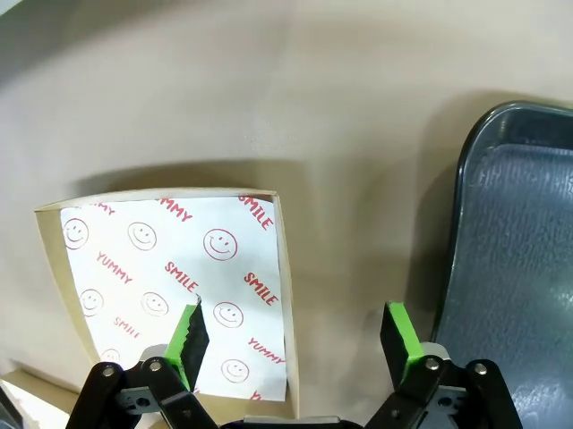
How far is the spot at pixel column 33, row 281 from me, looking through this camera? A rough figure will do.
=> 18cm.
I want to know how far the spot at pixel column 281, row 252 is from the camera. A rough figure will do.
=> 15cm.
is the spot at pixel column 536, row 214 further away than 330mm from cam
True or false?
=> False.
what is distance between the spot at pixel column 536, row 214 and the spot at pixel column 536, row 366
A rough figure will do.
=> 12cm.
